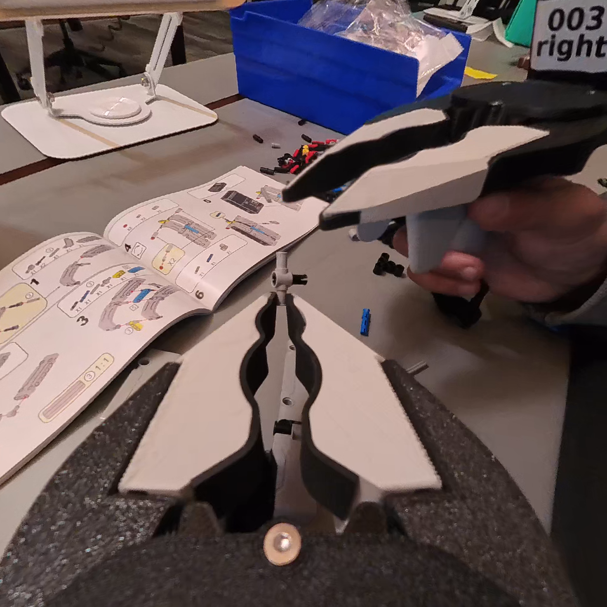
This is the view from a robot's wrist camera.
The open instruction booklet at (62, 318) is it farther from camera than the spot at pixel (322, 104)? no
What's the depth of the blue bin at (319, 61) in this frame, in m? about 0.450m
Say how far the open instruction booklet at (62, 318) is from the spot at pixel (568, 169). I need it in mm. about 274mm
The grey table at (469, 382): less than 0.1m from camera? no
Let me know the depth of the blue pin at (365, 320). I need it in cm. about 25.1cm
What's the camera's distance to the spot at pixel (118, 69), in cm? about 232.1cm
